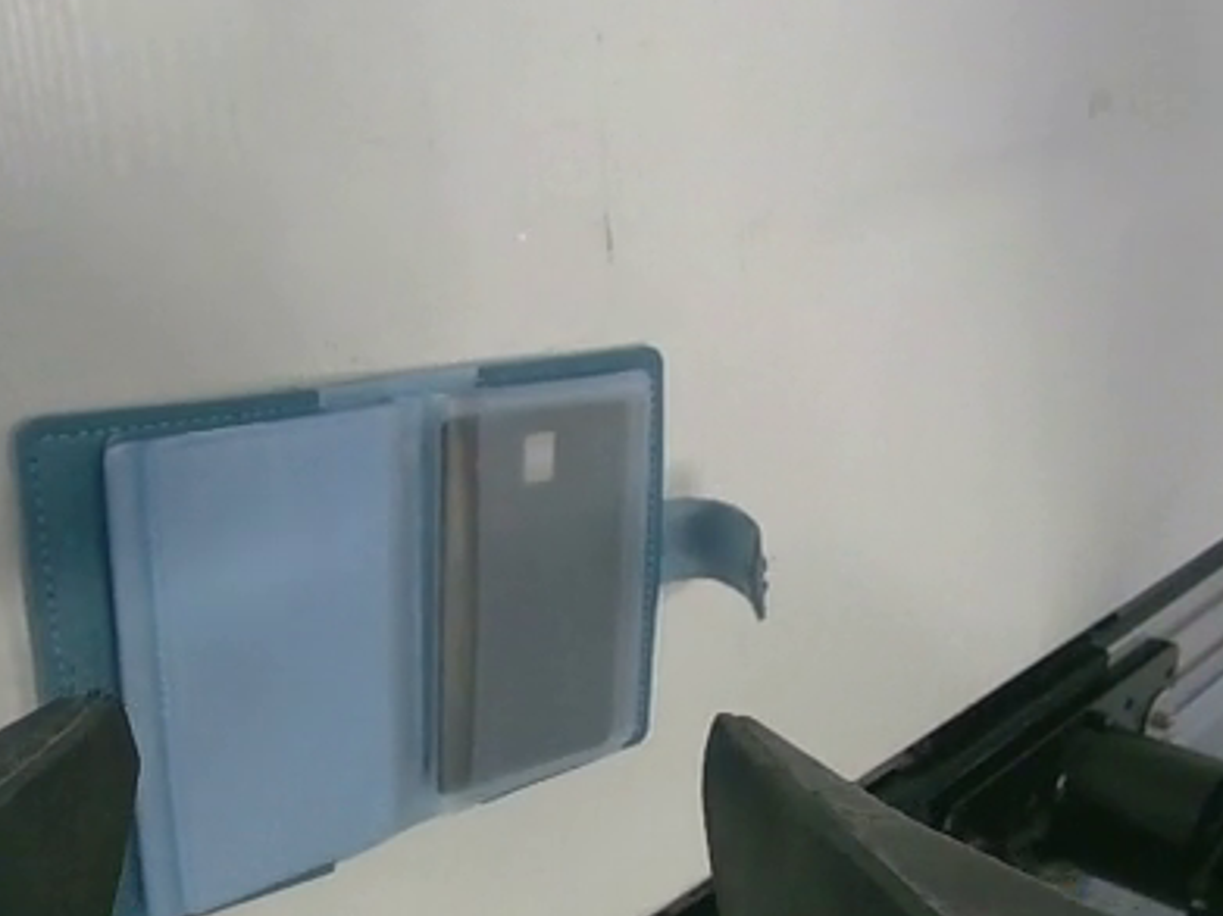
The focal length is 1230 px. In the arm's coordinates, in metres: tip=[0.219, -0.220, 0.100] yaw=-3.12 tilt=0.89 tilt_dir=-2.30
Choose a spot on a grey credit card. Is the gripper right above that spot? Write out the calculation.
Grey credit card: pixel (545, 489)
Where the gripper would land: (116, 577)
Error right in the picture ≈ 0.101 m
Error up in the picture ≈ 0.003 m
Picture right, in the arm's axes = (cos(yaw), sin(yaw)) = (cos(-3.12), sin(-3.12)) = (-1.000, -0.022)
Picture up, in the arm's axes = (-sin(yaw), cos(yaw)) = (0.022, -1.000)
Move = error right × picture right + error up × picture up = 0.101 × (-1.000, -0.022) + 0.003 × (0.022, -1.000) = (-0.101, -0.005) m
New position = tip + move = (0.219, -0.220) + (-0.101, -0.005) = (0.118, -0.225) m
Length of the move = √((-0.101)² + (-0.005)²) = 0.101 m
Lined up (within 0.02 m)? 0.101 ≥ 0.02, so no
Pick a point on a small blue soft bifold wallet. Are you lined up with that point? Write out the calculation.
Small blue soft bifold wallet: pixel (364, 598)
Where the gripper would land: (116, 577)
Error right in the picture ≈ 0.052 m
Error up in the picture ≈ -0.013 m
Picture right, in the arm's axes = (cos(yaw), sin(yaw)) = (cos(-3.12), sin(-3.12)) = (-1.000, -0.022)
Picture up, in the arm's axes = (-sin(yaw), cos(yaw)) = (0.022, -1.000)
Move = error right × picture right + error up × picture up = 0.052 × (-1.000, -0.022) + (-0.013) × (0.022, -1.000) = (-0.052, 0.012) m
New position = tip + move = (0.219, -0.220) + (-0.052, 0.012) = (0.167, -0.208) m
Length of the move = √((-0.052)² + 0.012²) = 0.053 m
Lined up (within 0.02 m)? 0.053 ≥ 0.02, so no
